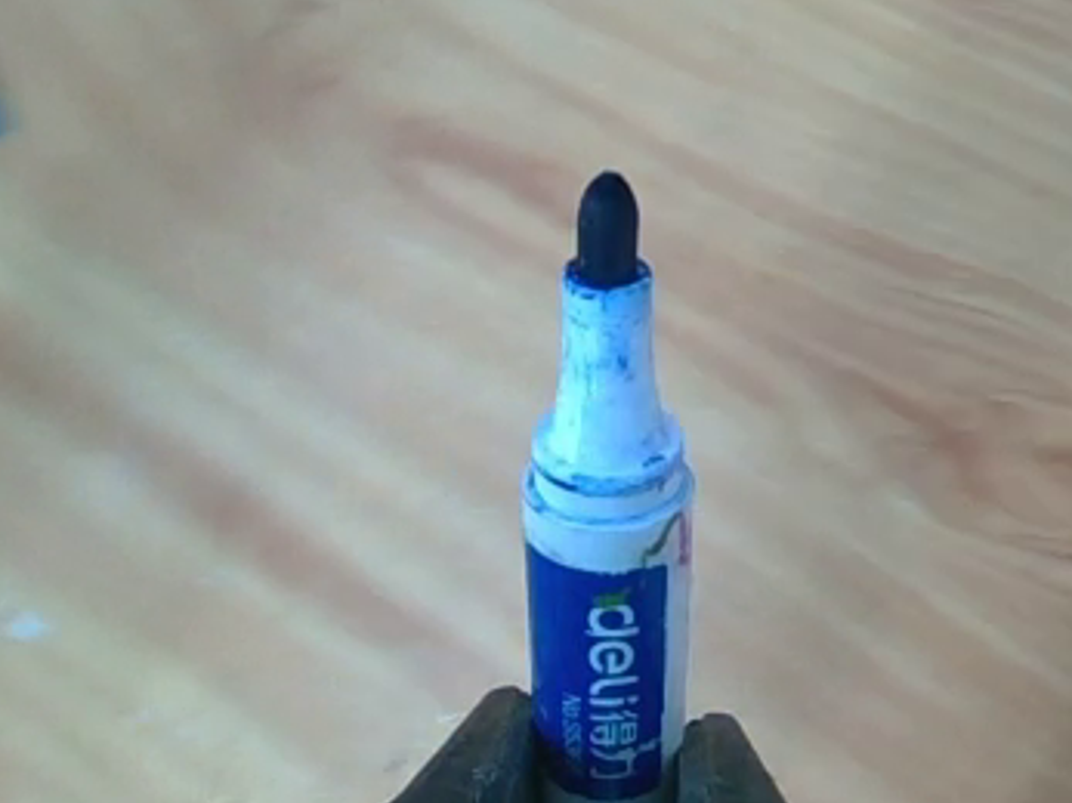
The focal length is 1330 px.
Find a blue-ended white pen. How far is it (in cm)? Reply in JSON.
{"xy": [610, 489], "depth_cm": 10.5}
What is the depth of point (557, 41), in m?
0.28
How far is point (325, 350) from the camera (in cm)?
30.0
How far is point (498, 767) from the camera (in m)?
0.12
